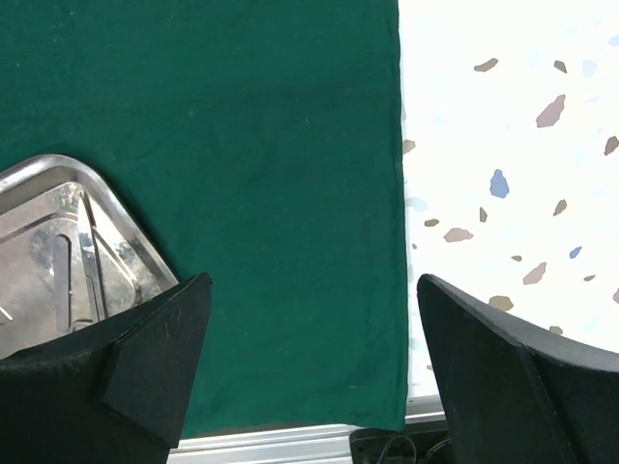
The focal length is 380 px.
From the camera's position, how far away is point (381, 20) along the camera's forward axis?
0.219 meters

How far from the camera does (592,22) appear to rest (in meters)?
0.220

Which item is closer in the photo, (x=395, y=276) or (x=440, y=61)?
(x=440, y=61)

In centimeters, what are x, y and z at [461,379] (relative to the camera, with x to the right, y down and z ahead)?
(4.0, 3.9, 10.6)

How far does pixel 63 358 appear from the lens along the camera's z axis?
6.8cm

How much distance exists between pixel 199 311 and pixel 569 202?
0.262 m

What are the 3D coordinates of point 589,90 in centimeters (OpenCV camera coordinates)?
(17.1, -9.3, 23.5)

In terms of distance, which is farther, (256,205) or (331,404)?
(331,404)

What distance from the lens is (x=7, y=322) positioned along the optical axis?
303 millimetres

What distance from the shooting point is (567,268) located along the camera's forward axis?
28.9 centimetres

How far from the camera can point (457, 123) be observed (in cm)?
24.4

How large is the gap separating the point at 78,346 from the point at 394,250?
22.9 centimetres

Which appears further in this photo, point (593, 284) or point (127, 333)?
point (593, 284)

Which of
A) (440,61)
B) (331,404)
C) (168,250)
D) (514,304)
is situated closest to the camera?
(440,61)

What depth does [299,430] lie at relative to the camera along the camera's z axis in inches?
14.22

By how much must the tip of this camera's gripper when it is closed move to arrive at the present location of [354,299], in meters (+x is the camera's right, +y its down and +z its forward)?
(0.030, 0.030, 0.148)

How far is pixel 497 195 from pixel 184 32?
0.228 metres

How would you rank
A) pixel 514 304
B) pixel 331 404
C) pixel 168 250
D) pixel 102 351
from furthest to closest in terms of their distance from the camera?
pixel 331 404
pixel 514 304
pixel 168 250
pixel 102 351

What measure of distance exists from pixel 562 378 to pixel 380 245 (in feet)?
0.714

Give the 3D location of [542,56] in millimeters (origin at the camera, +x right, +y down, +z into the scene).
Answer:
(136, -110, 228)

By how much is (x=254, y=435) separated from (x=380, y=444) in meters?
0.120

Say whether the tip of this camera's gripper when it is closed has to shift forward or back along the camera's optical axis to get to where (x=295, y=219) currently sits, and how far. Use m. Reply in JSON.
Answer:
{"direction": "forward", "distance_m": 0.120}

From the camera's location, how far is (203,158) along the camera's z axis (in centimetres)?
25.0

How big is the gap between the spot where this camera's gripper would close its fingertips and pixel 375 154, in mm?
131

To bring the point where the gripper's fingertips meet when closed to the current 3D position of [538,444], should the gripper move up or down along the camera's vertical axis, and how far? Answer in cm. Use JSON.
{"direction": "down", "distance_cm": 2.1}

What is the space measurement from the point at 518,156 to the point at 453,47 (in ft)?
0.277

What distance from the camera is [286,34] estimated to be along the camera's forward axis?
0.725 feet
